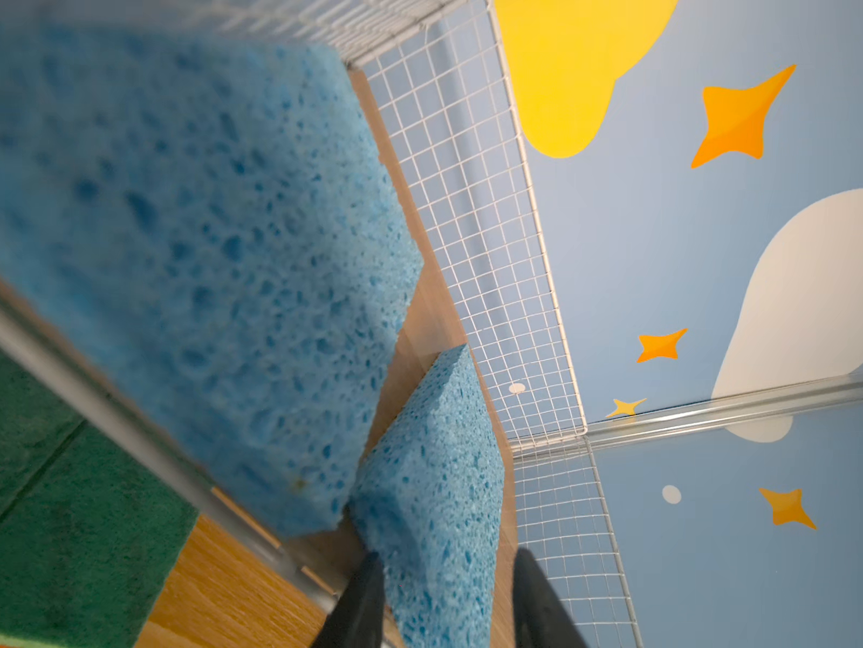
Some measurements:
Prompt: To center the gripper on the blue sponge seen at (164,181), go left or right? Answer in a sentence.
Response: Relative to the gripper, the blue sponge seen at (164,181) is on the left.

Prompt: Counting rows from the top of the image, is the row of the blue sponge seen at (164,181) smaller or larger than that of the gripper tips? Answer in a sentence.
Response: The row number is smaller for the blue sponge seen at (164,181).

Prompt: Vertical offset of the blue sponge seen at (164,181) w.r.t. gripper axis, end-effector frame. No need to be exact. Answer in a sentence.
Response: In the end effector frame, the vertical misalignment between the approach axis and the blue sponge seen at (164,181) is 8 cm up.

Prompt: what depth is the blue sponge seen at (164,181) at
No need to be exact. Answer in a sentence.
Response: From where the picture was taken, the blue sponge seen at (164,181) is about 6 cm away.

